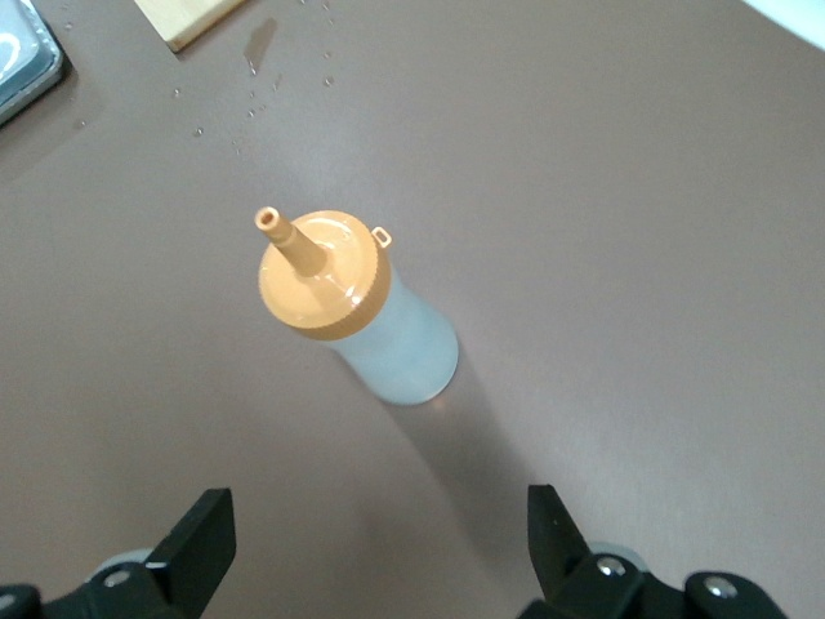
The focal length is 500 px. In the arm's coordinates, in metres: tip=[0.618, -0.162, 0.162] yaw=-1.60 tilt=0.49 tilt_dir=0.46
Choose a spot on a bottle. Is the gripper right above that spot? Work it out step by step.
Bottle: at (368, 316)
Where the gripper would land: (459, 482)
Error right in the image ≈ -0.014 m
Error up in the image ≈ 0.068 m
Image right, in the arm's axes = (cos(yaw), sin(yaw)) = (cos(-1.60), sin(-1.60)) = (-0.029, -1.000)
Image up, in the arm's axes = (-sin(yaw), cos(yaw)) = (1.000, -0.029)
Move = error right × image right + error up × image up = -0.014 × (-0.029, -1.000) + 0.068 × (1.000, -0.029) = (0.068, 0.012) m
Goal = tip + move = (0.618, -0.162) + (0.068, 0.012) = (0.686, -0.150) m
Distance to move = √(0.068² + 0.012²) = 0.069 m
Lined up (within 0.02 m)? 0.069 ≥ 0.02, so no
